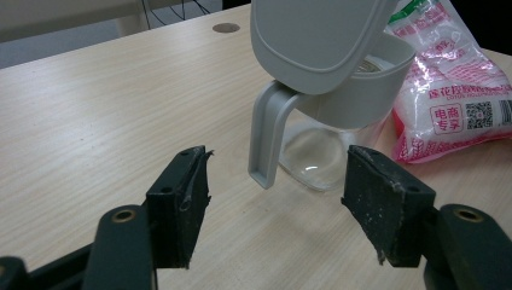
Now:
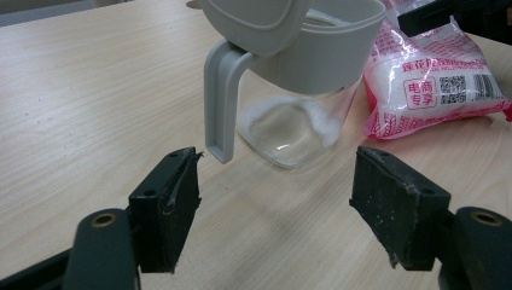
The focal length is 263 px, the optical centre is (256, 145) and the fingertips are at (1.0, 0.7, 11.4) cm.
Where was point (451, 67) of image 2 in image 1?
[476, 94]
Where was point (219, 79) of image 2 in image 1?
[266, 116]
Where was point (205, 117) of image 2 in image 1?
[250, 148]
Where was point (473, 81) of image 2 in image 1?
[500, 107]
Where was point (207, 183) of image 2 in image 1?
[248, 205]
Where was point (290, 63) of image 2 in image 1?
[331, 102]
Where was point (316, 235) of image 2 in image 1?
[353, 255]
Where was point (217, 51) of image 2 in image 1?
[267, 91]
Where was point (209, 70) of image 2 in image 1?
[258, 108]
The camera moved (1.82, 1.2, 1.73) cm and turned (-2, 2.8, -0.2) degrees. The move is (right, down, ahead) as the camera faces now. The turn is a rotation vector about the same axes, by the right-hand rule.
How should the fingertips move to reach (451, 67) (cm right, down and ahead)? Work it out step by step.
Match in image 1: (476, 94)
Lens distortion: small
Without the rotation = (476, 94) rotated by (2, -2.8, 0.2) degrees = (457, 87)
Disparity in y = 87 − 67 = 20 px
Pixels from centre = 87 − 145 = -58 px
Depth = (focal length × move down − pixels from centre × move ahead) / disparity = (263 × 1.2 − (-58) × 1.73) / 20 = (315.6 − (-100.34)) / 20 = 415.94 / 20 = 20.8 cm
Right of the camera ≈ 15.6 cm
Down from the camera ≈ -6.2 cm
Offset = (right, down, depth) − fingertips = (15.6, -6.2, 20.8) − (1.0, 0.7, 11.4) = (14.6, -6.9, 9.4) cm
Would closing now pinch that exact spot? no
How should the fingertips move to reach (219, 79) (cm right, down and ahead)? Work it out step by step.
Match in image 1: (266, 116)
Lens distortion: small
Without the rotation = (266, 116) rotated by (2, -2.8, 0.2) degrees = (253, 107)
Disparity in x = 253 − 219 = 34 px
Pixels from centre = 253 − 256 = -3 px
Depth = (focal length × move right − pixels from centre × move ahead) / disparity = (263 × 1.82 − (-3) × 1.73) / 34 = (478.66 − (-5.19)) / 34 = 483.85 / 34 = 14.2 cm
Right of the camera = (x − centre x) × depth / focal length = (219 − 256) × 14.2 / 263 = -2.0 cm
Down from the camera = (y − centre y) × depth / focal length = (79 − 145) × 14.2 / 263 = -3.6 cm
Offset = (right, down, depth) − fingertips = (-2.0, -3.6, 14.2) − (1.0, 0.7, 11.4) = (-3.0, -4.3, 2.8) cm
Would closing now pinch that exact spot? no
